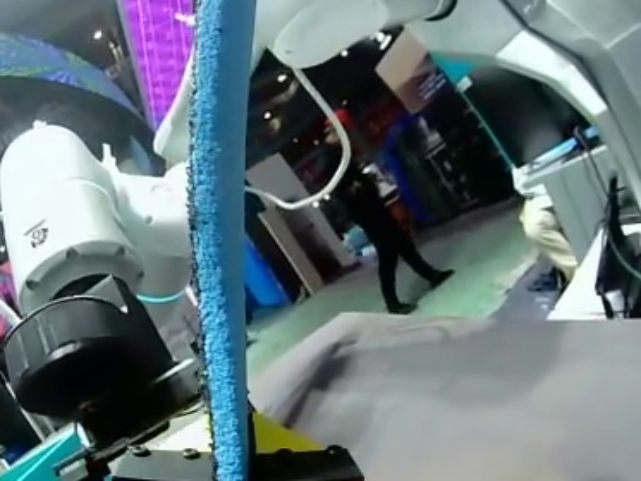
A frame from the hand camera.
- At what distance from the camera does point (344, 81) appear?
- roughly 226.9 in
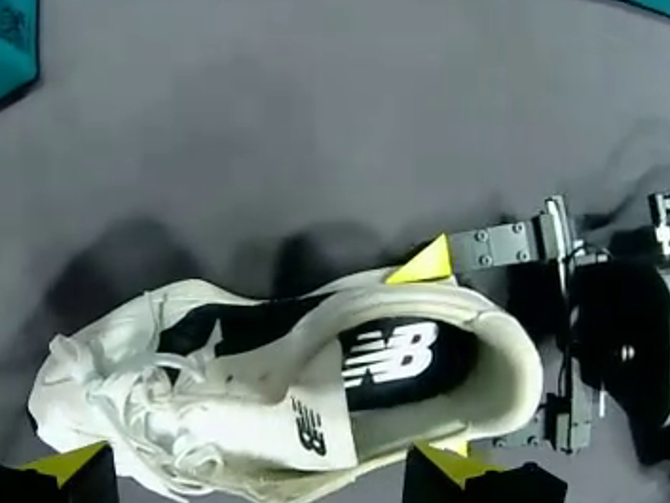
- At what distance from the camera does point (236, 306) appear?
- roughly 8.3 in
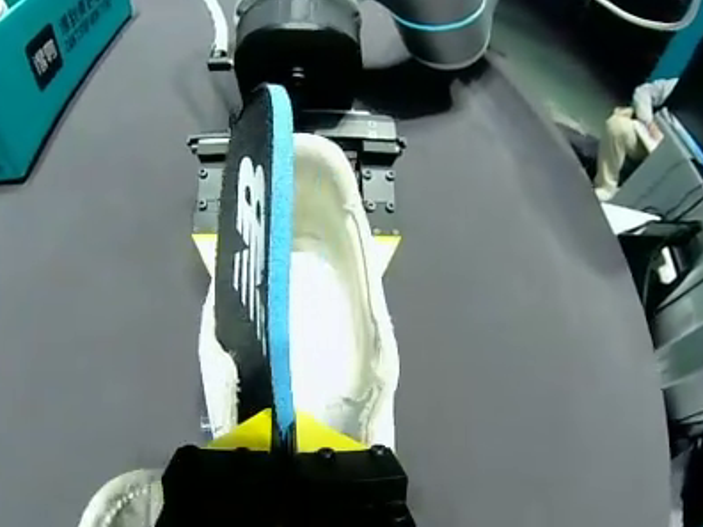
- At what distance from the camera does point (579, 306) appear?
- roughly 11.9 in
